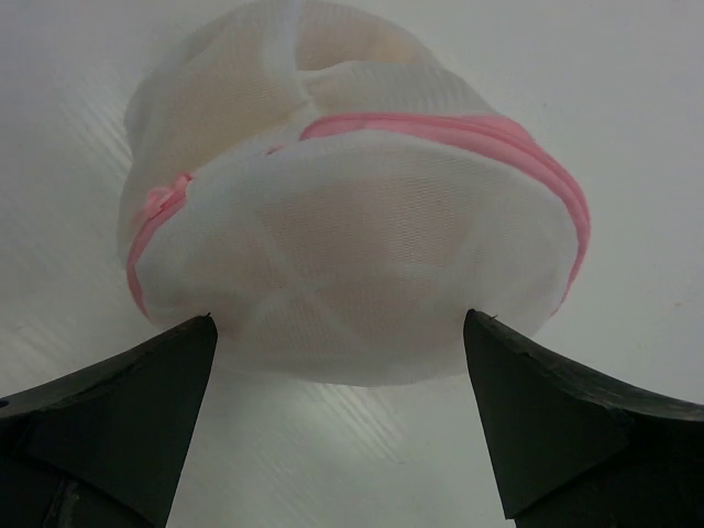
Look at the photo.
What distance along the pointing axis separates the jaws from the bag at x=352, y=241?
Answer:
That'd be 0.6cm.
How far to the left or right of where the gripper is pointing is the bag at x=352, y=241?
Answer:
0.5cm to the right, approximately.
